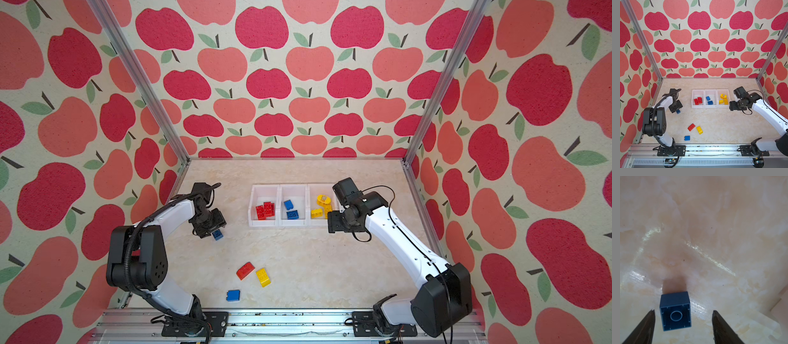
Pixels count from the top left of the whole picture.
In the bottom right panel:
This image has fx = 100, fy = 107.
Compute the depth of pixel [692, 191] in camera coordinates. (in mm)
~92 mm.

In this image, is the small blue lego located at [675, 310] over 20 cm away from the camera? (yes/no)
No.

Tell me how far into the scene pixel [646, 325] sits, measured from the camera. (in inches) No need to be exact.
~3 in.

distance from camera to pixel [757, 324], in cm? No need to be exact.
~18 cm.

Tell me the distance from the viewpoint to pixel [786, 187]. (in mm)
~121 mm.

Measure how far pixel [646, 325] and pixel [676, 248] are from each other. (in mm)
~69 mm.

